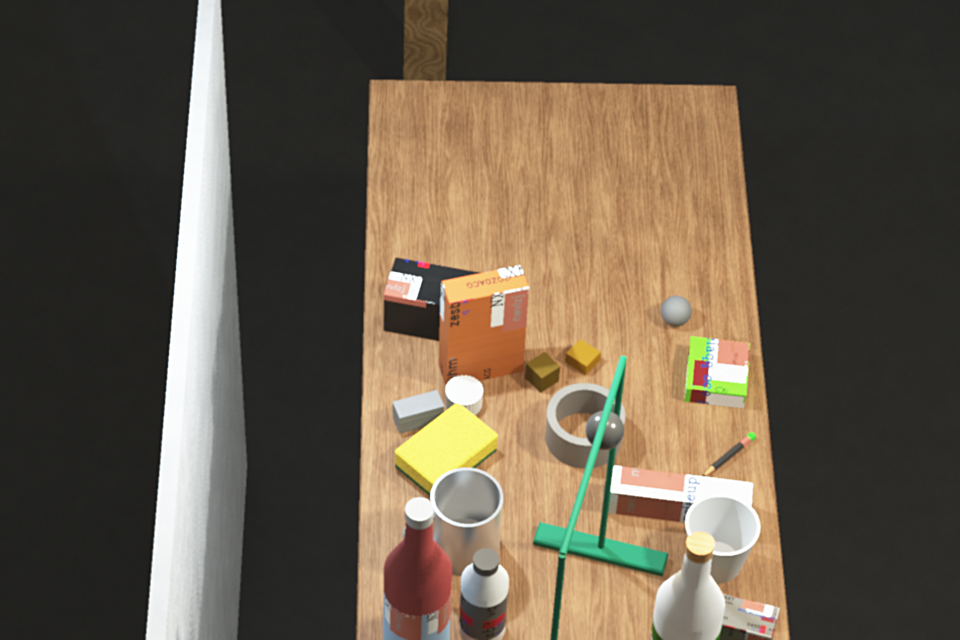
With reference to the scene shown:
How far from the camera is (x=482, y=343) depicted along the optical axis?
3326 mm

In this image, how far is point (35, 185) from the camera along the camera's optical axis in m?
4.802

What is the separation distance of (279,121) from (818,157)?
3.243ft

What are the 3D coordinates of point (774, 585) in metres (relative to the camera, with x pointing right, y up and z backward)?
(0.351, -0.316, -3.201)

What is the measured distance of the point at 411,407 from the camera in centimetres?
331.2

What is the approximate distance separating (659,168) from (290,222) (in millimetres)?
1279

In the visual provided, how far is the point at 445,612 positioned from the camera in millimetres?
3004

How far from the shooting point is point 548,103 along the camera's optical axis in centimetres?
369.6

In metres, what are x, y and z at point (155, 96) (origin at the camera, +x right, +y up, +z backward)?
(-0.598, 0.412, -4.952)

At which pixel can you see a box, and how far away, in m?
(483,324), 3.297 m

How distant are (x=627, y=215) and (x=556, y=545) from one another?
55.2 cm

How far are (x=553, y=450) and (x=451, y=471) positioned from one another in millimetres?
188

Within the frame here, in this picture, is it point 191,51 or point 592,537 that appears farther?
point 191,51

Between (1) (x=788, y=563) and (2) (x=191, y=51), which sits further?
(2) (x=191, y=51)

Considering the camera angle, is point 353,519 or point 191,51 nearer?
point 353,519

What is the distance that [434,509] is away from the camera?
3130mm

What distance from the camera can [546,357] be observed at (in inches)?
132.76

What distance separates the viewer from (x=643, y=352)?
11.226 ft
